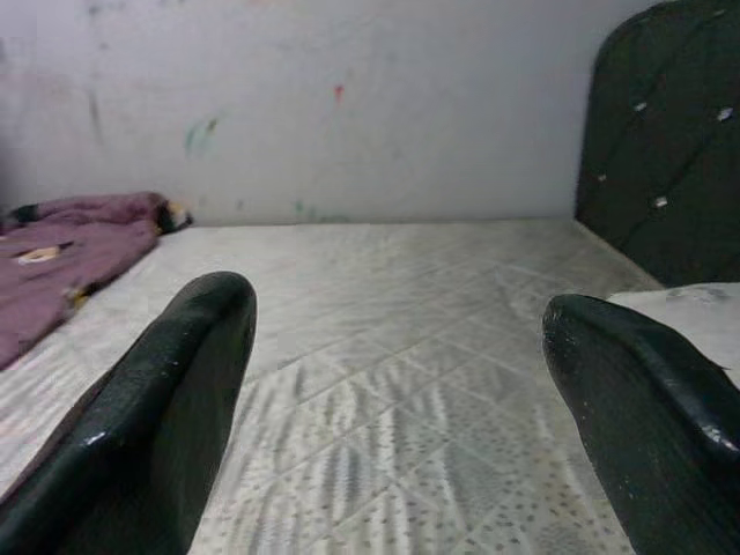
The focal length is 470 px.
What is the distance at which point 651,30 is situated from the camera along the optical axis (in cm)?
102.5

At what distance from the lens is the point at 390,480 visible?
0.549 m

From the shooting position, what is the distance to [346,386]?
71.6 centimetres

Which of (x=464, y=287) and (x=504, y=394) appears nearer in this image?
(x=504, y=394)

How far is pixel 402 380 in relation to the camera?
28.52 inches

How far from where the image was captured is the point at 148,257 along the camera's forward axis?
125.9cm

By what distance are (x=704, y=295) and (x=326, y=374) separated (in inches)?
21.76

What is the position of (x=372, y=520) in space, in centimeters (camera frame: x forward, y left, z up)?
(50.1, -0.1, -26.5)

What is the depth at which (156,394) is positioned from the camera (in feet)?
0.201

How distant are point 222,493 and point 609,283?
86.6 cm

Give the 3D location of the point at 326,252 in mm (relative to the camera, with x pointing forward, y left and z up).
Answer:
(1241, 120, 56)

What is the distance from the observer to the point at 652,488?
0.220 feet

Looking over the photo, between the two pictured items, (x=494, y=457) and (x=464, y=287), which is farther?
(x=464, y=287)

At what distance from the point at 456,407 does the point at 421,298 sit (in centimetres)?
34.6

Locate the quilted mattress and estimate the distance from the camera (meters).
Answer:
(382, 337), 0.845 meters

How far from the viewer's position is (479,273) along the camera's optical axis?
1091 millimetres

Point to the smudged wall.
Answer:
[346, 103]

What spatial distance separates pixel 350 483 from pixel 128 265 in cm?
92.0

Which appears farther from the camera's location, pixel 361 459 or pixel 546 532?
pixel 361 459
